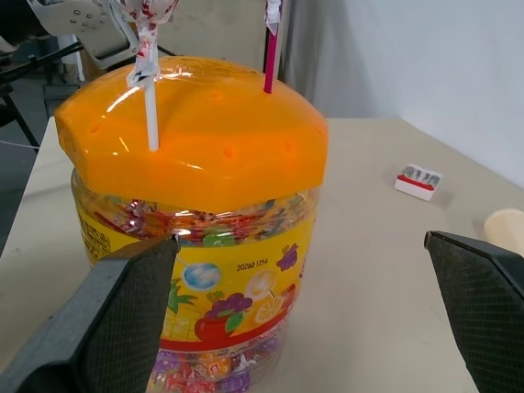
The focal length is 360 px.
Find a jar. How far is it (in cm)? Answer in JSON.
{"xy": [203, 274], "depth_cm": 17.2}
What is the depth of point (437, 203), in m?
0.573
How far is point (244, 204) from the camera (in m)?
0.157
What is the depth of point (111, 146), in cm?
14.4
